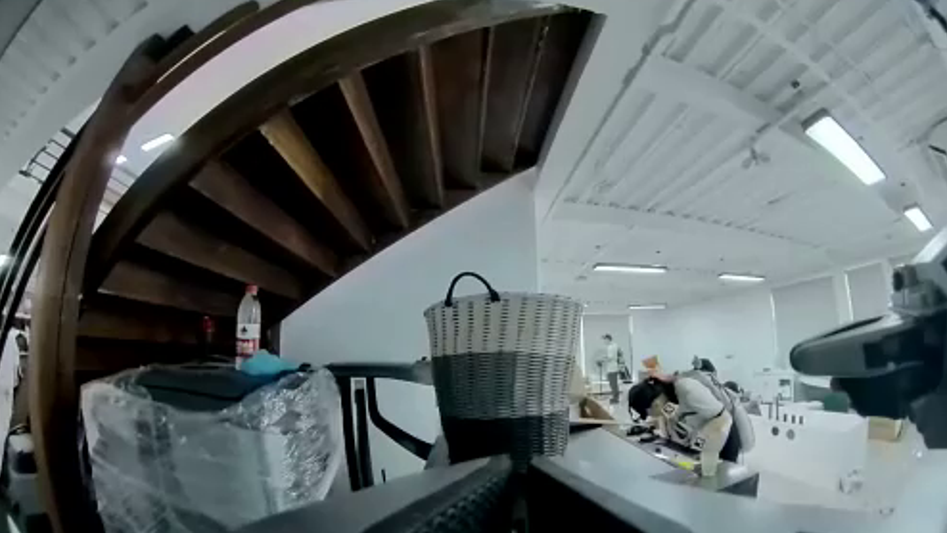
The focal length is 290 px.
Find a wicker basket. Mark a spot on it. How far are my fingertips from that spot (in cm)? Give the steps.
Where the fingertips would meet: at (534, 443), depth ≈ 11.0 cm
Wicker basket: at (503, 372), depth ≈ 64.3 cm
Forward = object depth − fingertip depth = 64.3 − 11.0 = 53.3 cm
Right of the fingertips ≈ -3.3 cm
Down from the fingertips ≈ 8.7 cm
Straight-line distance = √(forward² + right² + down²) = √(53.3² + (-3.3)² + 8.7²) = 54.1 cm
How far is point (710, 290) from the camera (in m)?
4.81
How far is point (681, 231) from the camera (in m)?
3.17
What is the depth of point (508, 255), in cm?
203.9
